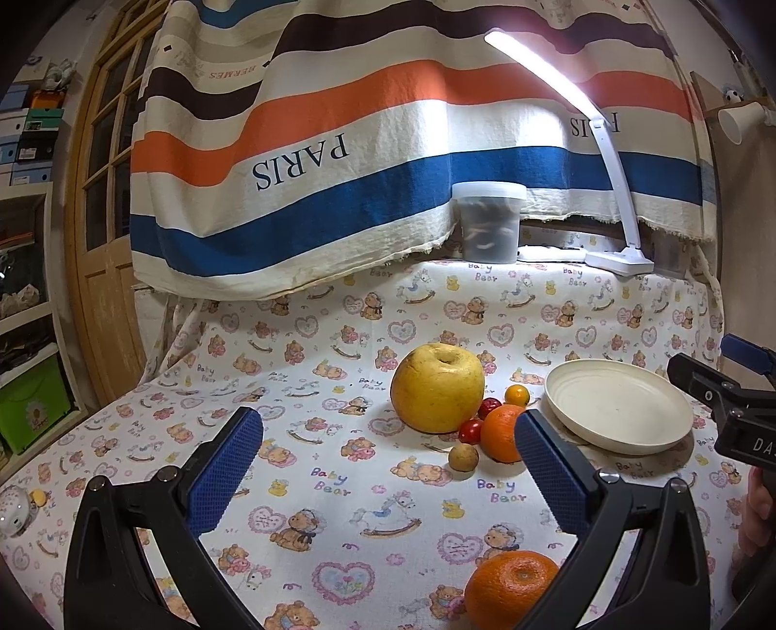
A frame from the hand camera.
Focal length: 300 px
**Question:** Which way should the camera turn, left or right, for the white desk lamp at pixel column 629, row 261 to leave the frame before whatever is at the centre of the current view does?
**Answer:** left

**Question:** Which image direction, left or right, takes a centred tool toward the cream plate at pixel column 621, row 407?
**Answer:** right

**Question:** To protect a centred gripper from the cream plate at pixel column 621, row 407, on which side should a bumper pad go, left or right?
**Answer:** right

